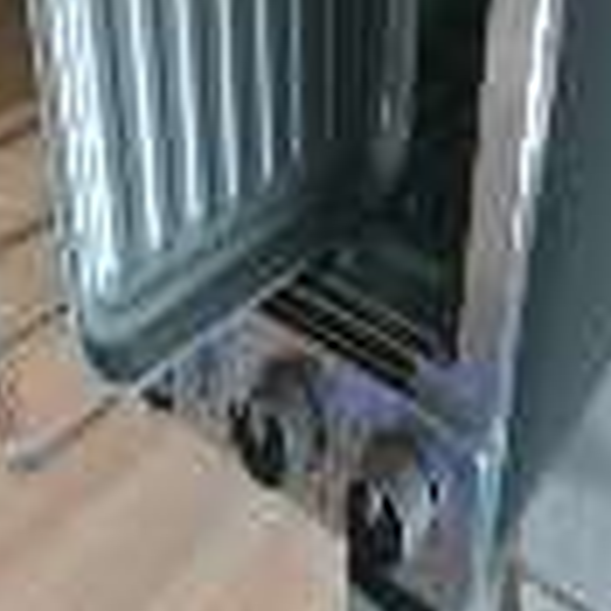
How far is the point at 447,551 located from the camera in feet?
1.177

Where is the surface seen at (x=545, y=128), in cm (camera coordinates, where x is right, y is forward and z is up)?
(8.1, 29.3, 4.5)

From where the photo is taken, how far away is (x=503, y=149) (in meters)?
0.294

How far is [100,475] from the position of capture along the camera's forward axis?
0.462 m

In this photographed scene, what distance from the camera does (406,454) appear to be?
0.347 meters

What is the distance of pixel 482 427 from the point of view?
0.334 metres

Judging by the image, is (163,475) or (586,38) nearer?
(586,38)

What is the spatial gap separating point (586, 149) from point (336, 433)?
13.5 cm

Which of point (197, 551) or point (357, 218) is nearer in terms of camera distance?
point (357, 218)

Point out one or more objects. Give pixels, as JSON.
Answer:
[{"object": "ribbed dark pan", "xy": [211, 128]}]

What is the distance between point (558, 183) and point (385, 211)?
11.2 cm

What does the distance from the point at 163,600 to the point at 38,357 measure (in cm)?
17.4

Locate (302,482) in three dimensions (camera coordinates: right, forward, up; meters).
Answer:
(-0.002, 0.395, -0.062)

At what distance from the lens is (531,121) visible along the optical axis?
286 millimetres

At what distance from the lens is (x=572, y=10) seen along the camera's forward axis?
11.32 inches

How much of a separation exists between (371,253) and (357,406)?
5.9 centimetres

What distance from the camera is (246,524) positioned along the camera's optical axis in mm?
596
